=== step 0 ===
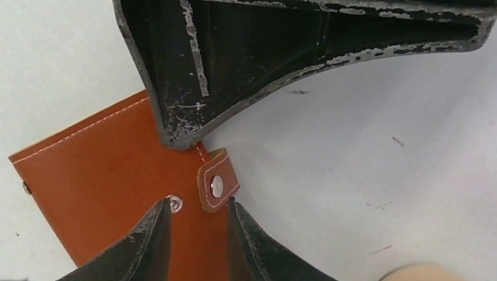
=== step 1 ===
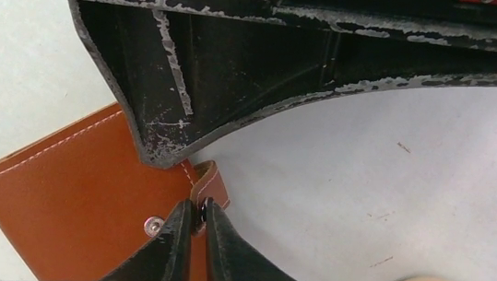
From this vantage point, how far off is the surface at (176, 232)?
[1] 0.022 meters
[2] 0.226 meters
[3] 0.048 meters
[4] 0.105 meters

4

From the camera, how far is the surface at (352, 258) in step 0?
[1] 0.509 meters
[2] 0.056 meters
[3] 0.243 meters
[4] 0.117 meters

3

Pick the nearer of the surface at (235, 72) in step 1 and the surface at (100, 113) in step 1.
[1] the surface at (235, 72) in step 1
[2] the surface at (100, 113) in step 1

1

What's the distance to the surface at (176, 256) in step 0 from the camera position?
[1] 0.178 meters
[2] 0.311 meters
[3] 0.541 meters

1

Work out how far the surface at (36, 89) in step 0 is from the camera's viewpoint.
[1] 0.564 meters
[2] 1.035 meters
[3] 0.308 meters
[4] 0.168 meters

4

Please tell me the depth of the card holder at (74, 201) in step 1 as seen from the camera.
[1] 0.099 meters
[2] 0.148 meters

2

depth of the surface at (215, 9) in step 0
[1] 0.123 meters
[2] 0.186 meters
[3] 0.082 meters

1

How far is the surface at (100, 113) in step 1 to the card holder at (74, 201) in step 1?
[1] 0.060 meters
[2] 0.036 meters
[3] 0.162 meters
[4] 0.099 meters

2

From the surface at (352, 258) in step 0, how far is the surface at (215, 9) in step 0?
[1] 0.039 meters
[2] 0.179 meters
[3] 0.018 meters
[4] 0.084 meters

2

